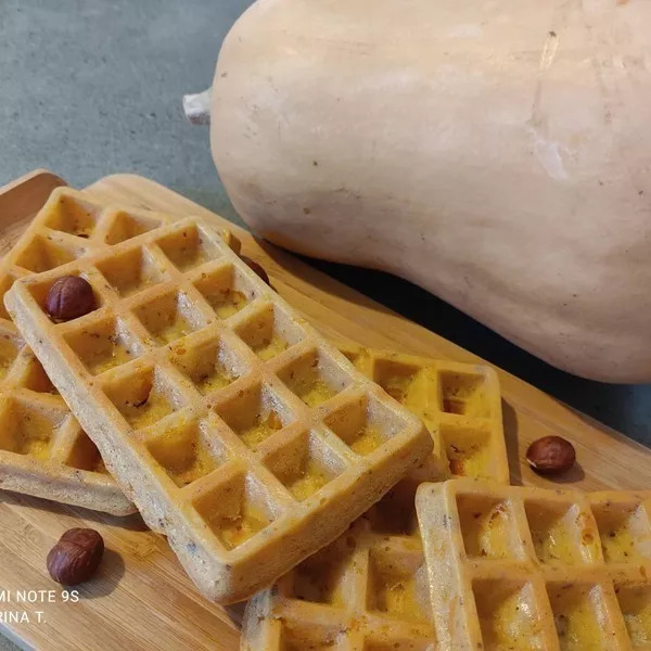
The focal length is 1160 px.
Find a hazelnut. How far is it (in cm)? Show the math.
Location: (75, 556)
Edge pixels: (54, 579), (97, 532)
Apparent size = √((97 − 54)² + (579 − 532)²) = 64 px
Actual size ≈ 1.9 cm
Depth = focal length × actual size ÷ apparent size = 1160 × 1.9 ÷ 64 = 34.4 cm
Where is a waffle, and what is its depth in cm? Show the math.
Location: (217, 407)
Edge pixels: (67, 264), (347, 524)
Apparent size = √((347 − 67)² + (524 − 264)²) = 382 px
Actual size ≈ 11.8 cm
Depth = focal length × actual size ÷ apparent size = 1160 × 11.8 ÷ 382 = 35.8 cm
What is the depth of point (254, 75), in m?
0.41
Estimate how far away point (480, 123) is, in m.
0.38
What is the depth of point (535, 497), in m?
0.35
